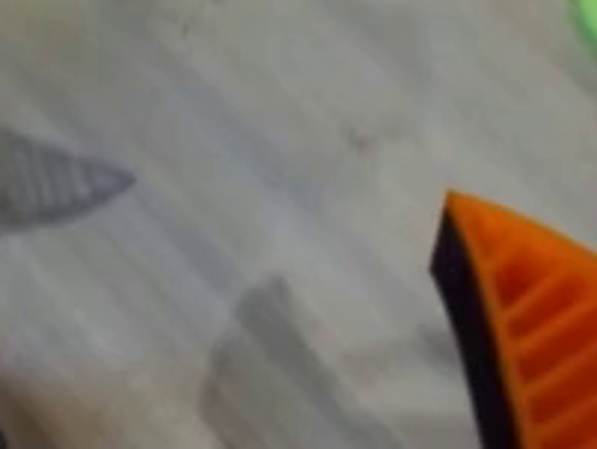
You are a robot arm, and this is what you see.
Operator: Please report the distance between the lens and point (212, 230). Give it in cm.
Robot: 45.9 cm
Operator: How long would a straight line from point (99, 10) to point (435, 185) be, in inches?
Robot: 6.4 in
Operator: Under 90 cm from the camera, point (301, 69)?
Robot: yes
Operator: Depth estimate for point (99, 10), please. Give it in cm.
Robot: 47.1 cm
